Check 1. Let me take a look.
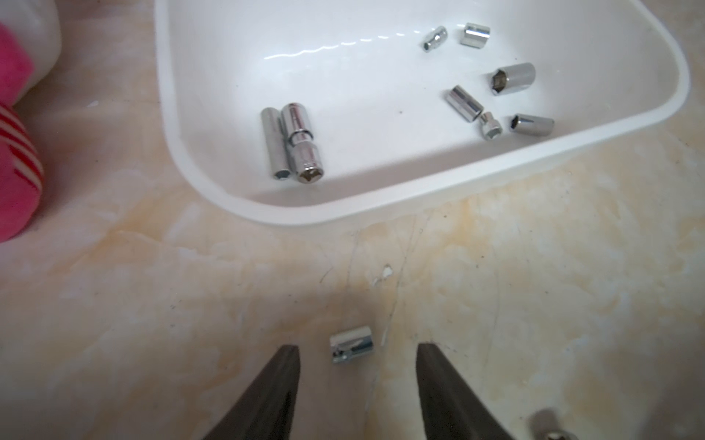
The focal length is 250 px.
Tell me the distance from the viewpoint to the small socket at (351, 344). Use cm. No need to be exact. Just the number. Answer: 12
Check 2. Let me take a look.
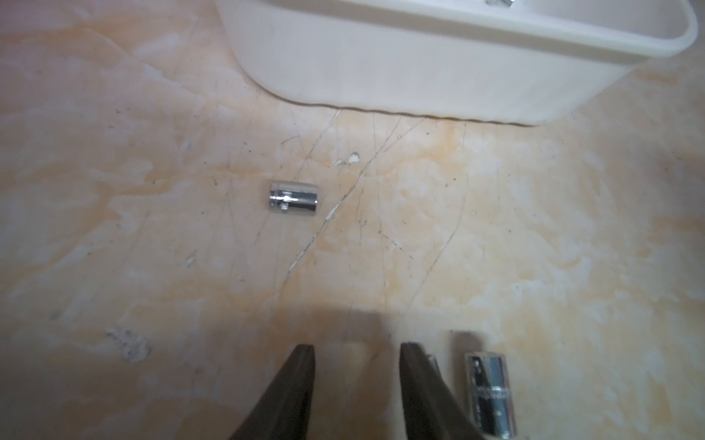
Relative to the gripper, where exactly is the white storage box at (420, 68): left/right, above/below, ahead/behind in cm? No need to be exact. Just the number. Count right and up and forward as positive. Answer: (+3, +9, +6)
